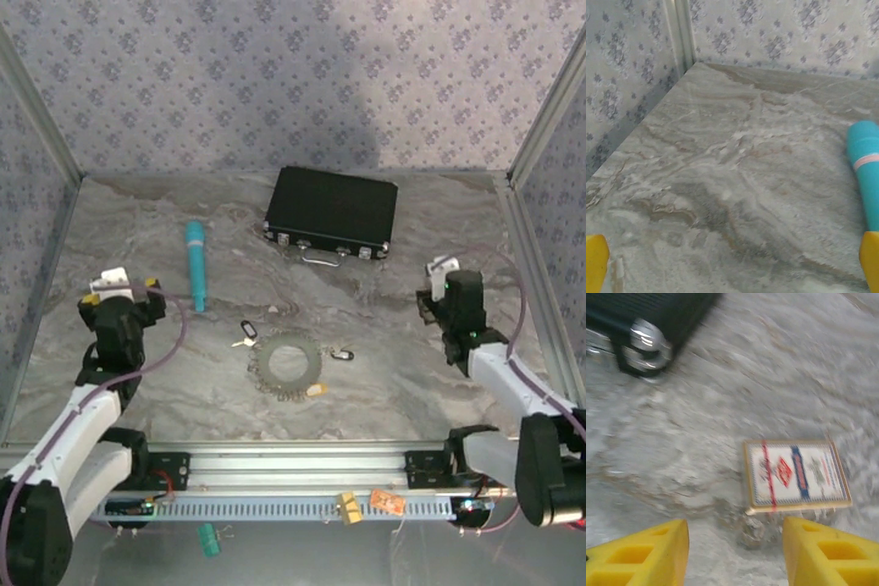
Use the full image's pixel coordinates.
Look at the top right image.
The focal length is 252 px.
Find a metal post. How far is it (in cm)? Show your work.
Position in the image: (679, 32)
Edges: (671, 38), (691, 36)
Apparent span = √((691 − 671)² + (38 − 36)²) = 20 px
Actual span ≈ 4.3 cm
Distance from the camera = focal length × actual span ÷ apparent span = 252 × 4.3 ÷ 20 = 54.2 cm
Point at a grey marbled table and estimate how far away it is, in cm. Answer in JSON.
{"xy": [732, 185], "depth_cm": 30.4}
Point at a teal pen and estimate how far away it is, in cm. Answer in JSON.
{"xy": [876, 178], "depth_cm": 25.7}
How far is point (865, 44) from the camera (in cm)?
44.7
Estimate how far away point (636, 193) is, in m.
0.30
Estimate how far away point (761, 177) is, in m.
0.31
